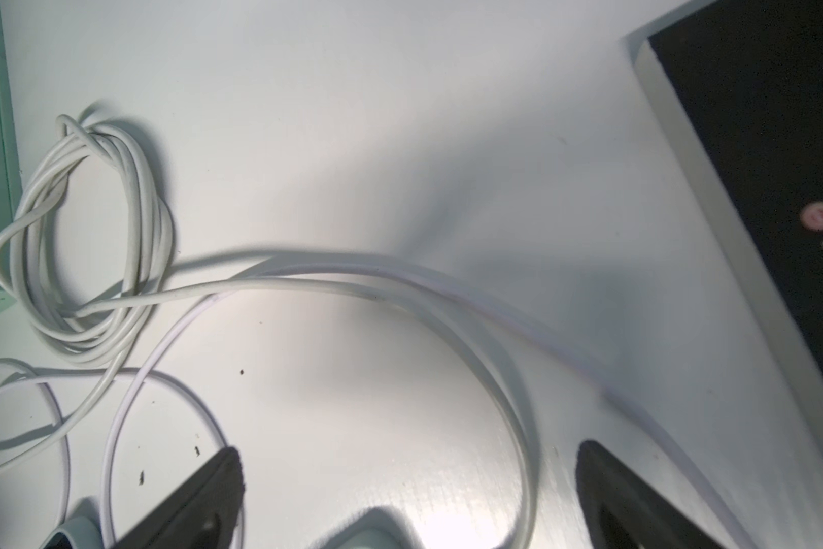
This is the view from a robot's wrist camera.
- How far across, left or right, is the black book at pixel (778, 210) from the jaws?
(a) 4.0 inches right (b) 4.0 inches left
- a
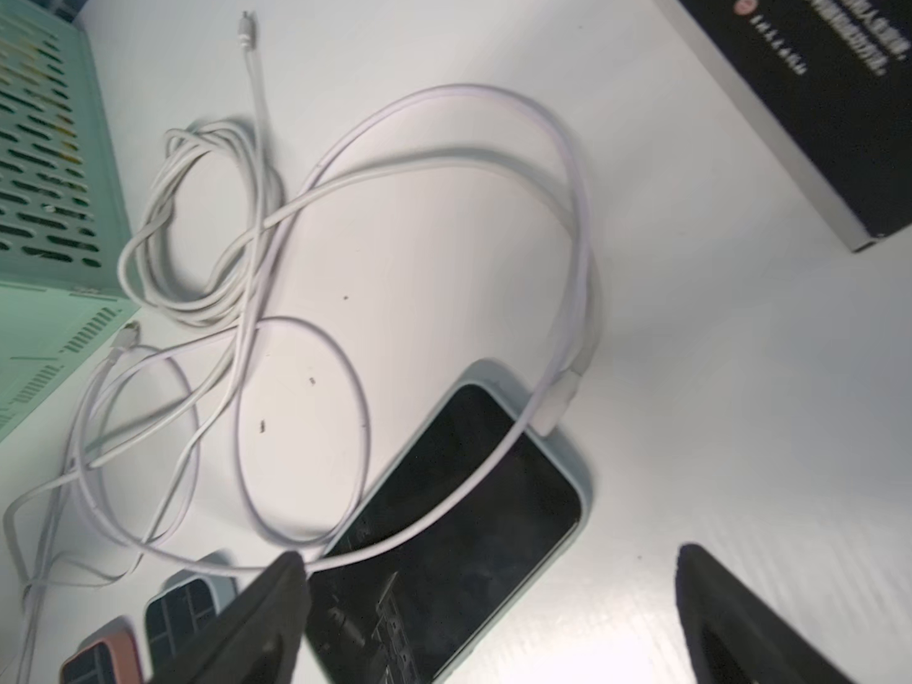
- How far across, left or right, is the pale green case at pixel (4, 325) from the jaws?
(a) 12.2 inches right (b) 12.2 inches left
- b
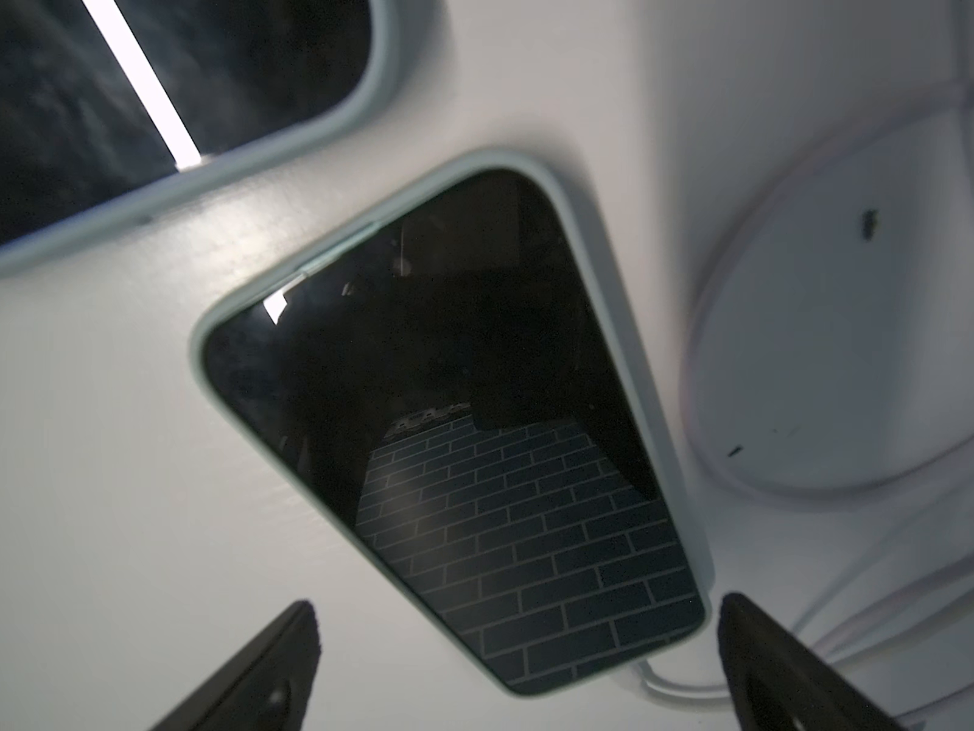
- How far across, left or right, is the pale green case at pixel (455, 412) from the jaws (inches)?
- 0.5 inches left.
